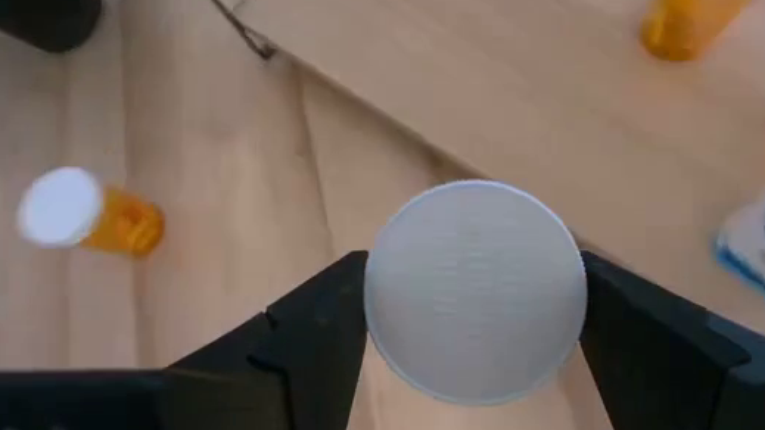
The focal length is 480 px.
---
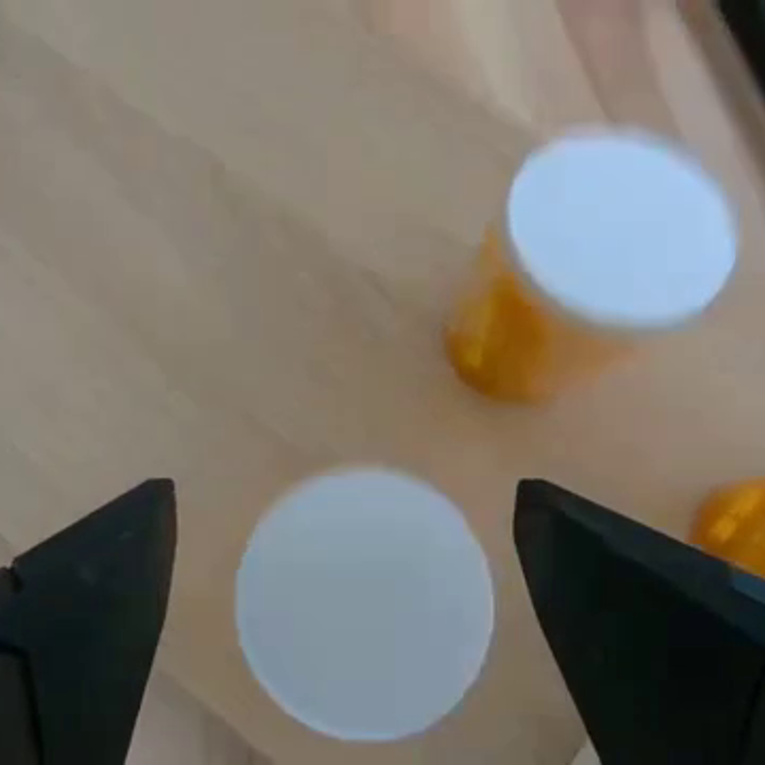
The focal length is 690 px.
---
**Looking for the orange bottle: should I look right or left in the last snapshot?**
right

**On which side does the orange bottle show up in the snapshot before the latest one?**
left

